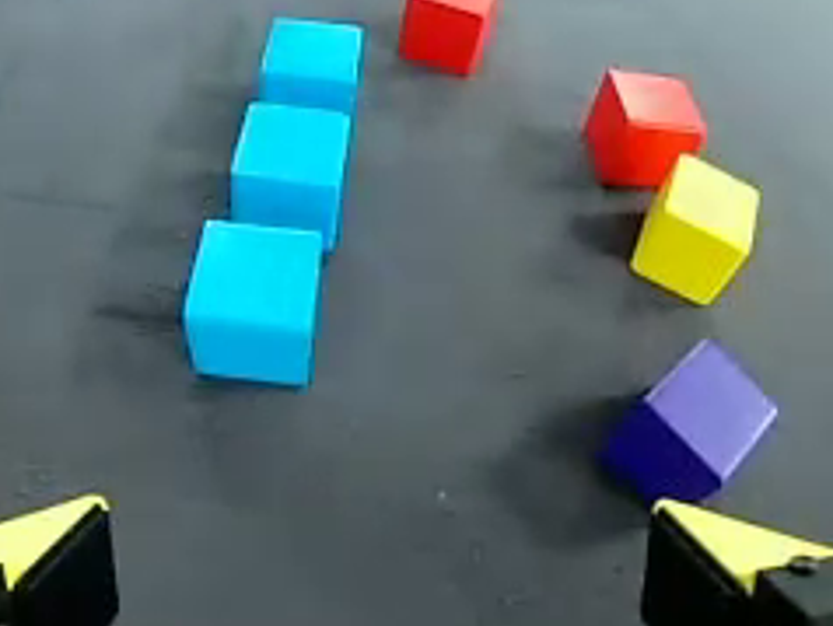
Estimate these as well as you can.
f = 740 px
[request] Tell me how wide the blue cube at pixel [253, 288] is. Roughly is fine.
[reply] approximately 31 mm
